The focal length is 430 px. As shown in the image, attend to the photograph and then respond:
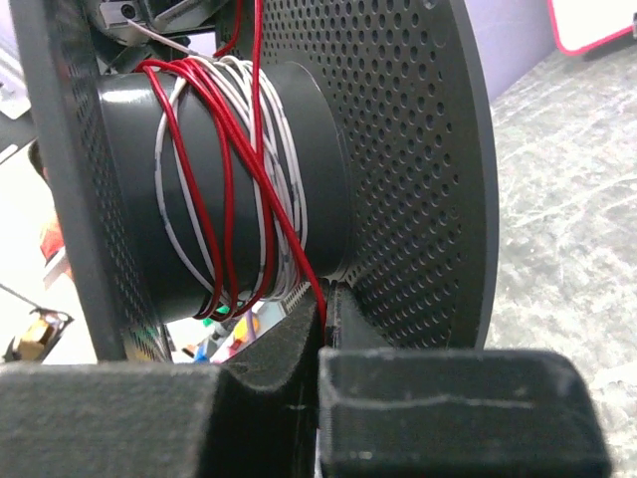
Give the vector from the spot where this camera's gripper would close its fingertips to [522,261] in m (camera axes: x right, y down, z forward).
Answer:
(0.187, 0.003, 0.245)

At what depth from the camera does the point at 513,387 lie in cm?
3.1

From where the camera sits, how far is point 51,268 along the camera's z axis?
888mm

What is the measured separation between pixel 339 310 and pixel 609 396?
24.8cm

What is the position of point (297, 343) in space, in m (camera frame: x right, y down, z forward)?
(-0.004, 0.021, 0.089)

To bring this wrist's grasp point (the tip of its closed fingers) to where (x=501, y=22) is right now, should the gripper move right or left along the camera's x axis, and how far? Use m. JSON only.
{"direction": "right", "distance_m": 0.268}

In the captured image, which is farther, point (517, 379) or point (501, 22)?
point (501, 22)

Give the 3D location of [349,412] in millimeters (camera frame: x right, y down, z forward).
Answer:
(2, 12, 31)

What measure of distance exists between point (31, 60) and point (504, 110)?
25.66 inches

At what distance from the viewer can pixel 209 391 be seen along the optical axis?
33 mm

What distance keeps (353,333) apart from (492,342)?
0.312 metres

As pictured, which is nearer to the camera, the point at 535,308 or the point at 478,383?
the point at 478,383

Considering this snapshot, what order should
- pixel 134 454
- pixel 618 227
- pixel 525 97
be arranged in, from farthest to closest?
1. pixel 525 97
2. pixel 618 227
3. pixel 134 454

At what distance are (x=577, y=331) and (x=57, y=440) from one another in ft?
1.147

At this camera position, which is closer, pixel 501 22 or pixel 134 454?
pixel 134 454

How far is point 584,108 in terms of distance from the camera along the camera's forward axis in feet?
1.541

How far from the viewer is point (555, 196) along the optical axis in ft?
1.361

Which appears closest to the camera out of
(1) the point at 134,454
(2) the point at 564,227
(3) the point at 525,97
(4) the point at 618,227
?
(1) the point at 134,454

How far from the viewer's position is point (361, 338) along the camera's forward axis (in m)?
0.090

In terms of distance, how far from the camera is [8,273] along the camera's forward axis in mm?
2775

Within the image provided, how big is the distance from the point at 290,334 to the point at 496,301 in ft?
1.122

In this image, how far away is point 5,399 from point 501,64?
2.441ft

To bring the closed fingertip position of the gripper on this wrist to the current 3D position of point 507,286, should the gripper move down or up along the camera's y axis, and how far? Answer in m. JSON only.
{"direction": "down", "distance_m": 0.026}

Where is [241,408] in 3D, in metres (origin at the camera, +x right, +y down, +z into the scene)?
(-0.007, 0.016, 0.040)

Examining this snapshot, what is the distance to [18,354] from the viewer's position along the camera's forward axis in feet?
8.751

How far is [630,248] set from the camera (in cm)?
31.4

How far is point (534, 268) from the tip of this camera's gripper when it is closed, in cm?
29.6
